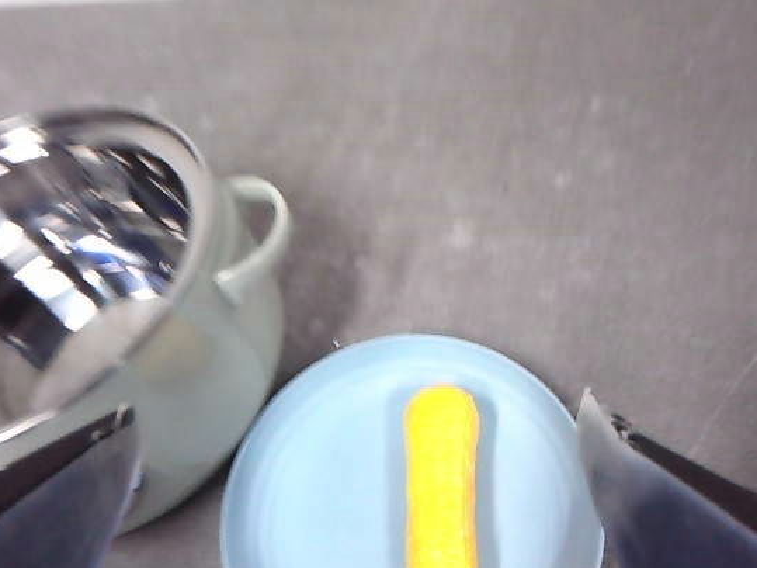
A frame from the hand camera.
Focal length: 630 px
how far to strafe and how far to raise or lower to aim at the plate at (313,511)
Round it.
Left 3cm, then down 17cm
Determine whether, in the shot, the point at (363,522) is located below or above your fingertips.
Below
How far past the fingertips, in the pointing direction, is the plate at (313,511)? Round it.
About 18cm
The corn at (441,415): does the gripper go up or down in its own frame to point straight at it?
Down
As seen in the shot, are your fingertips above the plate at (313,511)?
Yes
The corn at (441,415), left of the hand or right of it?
Right
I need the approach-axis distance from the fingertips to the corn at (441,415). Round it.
About 18cm
